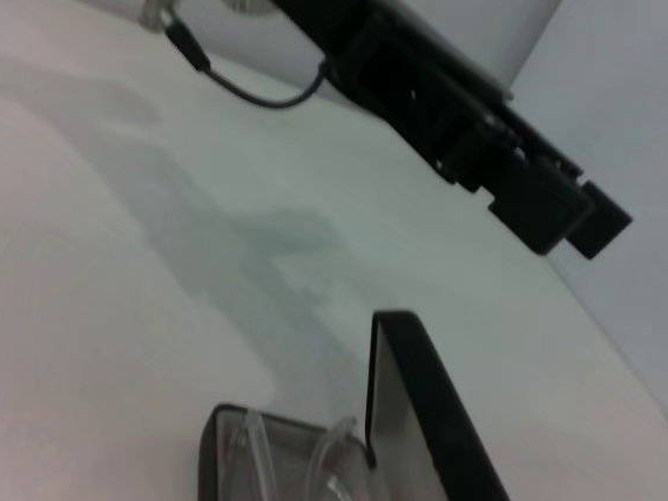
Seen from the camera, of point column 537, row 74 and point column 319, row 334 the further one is point column 537, row 74.
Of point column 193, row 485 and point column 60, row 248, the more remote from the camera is point column 60, row 248.
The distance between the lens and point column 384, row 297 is 0.440 m.
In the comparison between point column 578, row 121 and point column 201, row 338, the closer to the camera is point column 201, row 338.
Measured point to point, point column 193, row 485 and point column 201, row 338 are 0.082 m apart.
